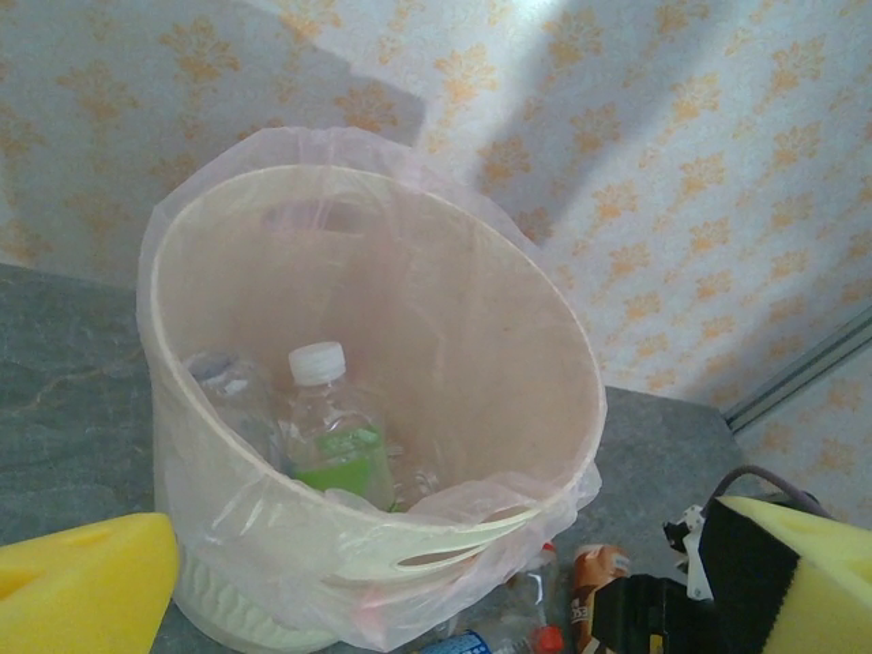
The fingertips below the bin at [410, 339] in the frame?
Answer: Yes
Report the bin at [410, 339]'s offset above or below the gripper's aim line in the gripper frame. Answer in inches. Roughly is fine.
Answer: Down by 6 inches
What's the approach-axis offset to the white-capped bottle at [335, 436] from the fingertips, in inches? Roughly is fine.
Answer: 7 inches
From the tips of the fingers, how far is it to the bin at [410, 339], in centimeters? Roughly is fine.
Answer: 37 centimeters
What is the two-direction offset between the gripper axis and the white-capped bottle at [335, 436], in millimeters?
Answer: Left by 60 millimeters / down by 125 millimeters
